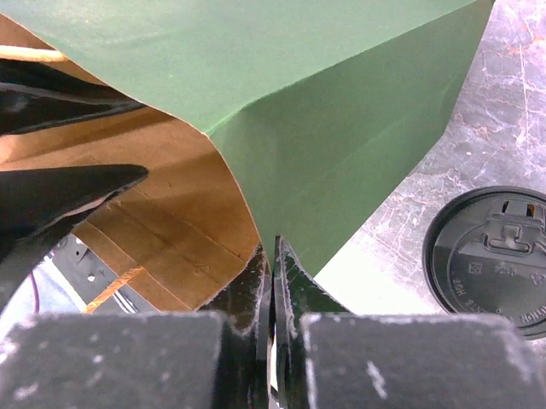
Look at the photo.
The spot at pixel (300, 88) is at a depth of 11.0 cm.
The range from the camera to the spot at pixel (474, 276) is 21.1 cm.
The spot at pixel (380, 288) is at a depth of 34.5 cm.
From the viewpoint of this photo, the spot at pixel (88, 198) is 17.5 cm away.
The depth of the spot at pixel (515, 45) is 30.7 cm.
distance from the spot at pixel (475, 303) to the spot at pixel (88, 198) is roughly 21.5 cm
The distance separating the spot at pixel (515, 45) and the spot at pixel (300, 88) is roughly 29.7 cm.
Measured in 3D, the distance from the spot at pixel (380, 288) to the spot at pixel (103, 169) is 26.1 cm.
